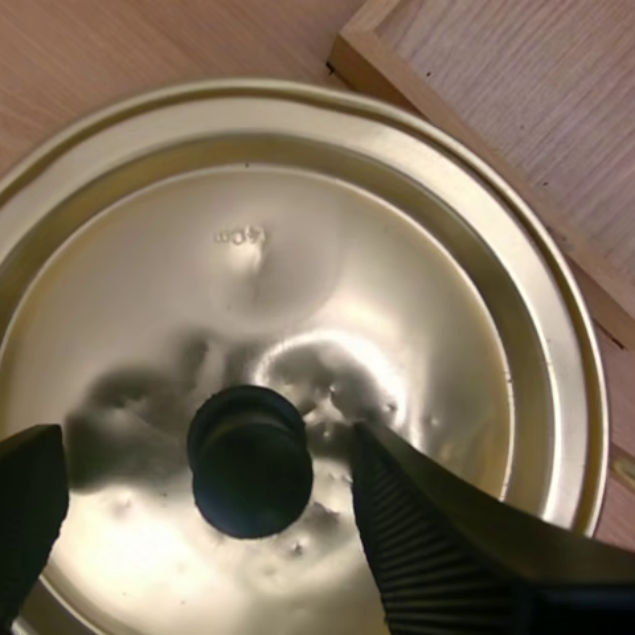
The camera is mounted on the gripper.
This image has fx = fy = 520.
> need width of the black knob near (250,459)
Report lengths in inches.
1.0
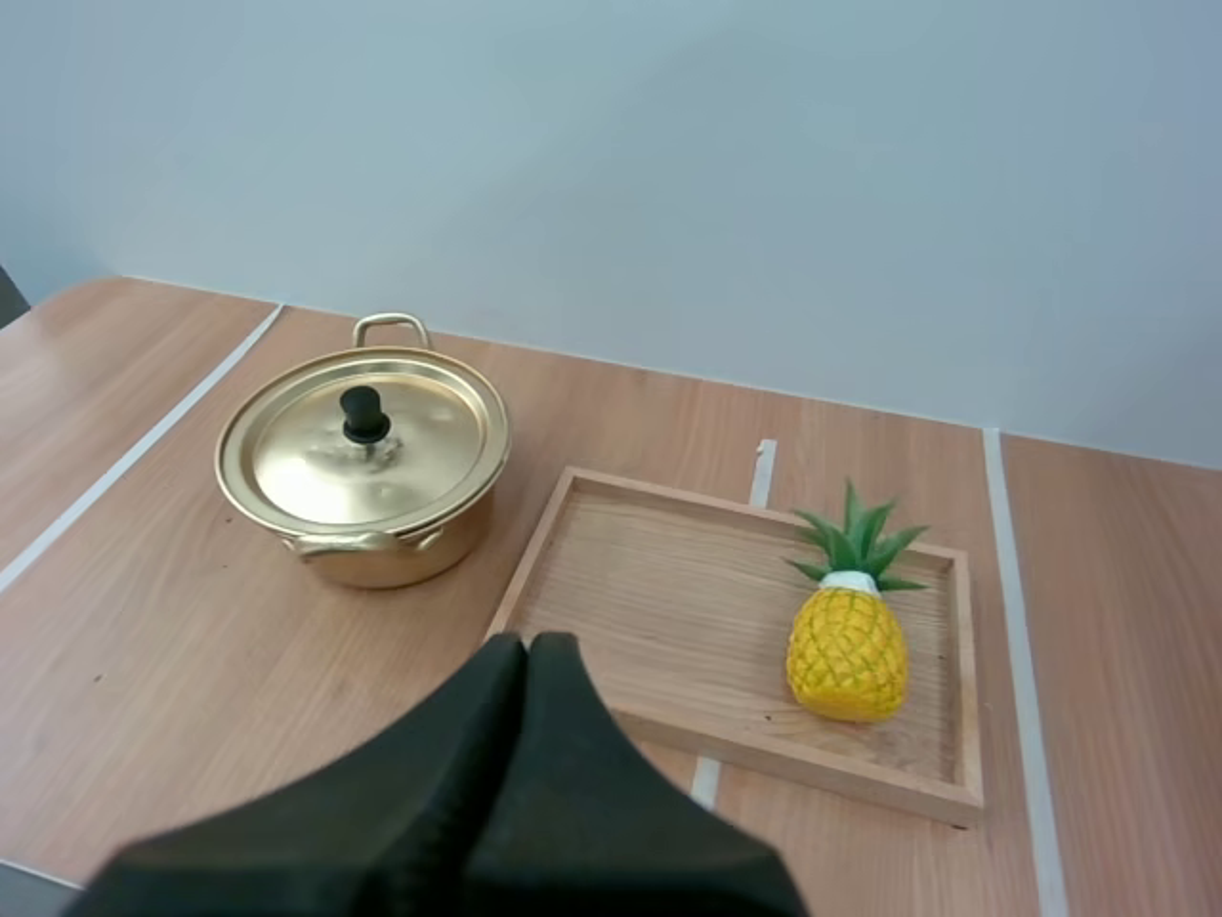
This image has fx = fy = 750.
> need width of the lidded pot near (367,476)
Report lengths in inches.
6.7
